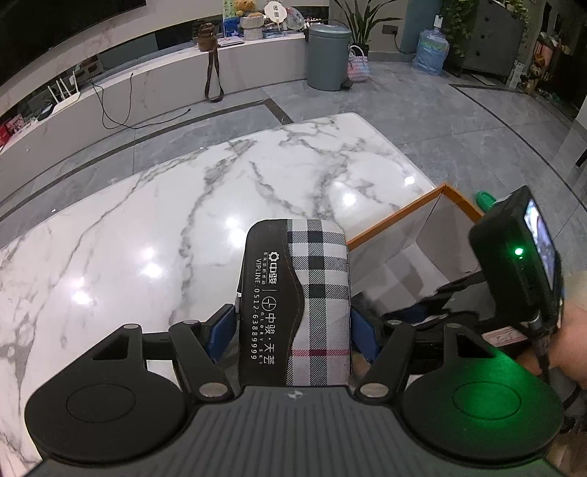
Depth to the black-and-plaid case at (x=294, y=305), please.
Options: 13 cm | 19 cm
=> 13 cm
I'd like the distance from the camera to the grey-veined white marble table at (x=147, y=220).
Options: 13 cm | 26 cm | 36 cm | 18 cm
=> 36 cm
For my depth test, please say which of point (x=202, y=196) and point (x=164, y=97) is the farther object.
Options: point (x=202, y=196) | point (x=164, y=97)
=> point (x=164, y=97)
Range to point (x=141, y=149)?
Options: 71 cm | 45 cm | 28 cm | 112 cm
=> 112 cm
